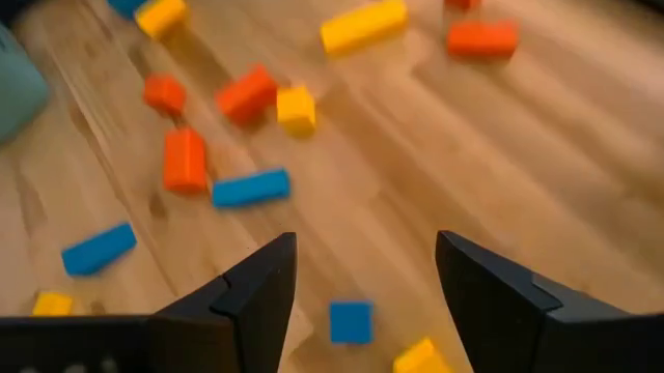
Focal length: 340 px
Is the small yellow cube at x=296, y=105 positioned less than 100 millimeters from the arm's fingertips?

No

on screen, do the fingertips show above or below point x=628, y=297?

Above

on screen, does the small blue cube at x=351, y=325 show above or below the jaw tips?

Below

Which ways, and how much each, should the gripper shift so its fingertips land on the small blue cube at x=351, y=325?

1 millimeter to the left, 133 millimeters down and 106 millimeters forward

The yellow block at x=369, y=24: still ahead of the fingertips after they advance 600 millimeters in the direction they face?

No

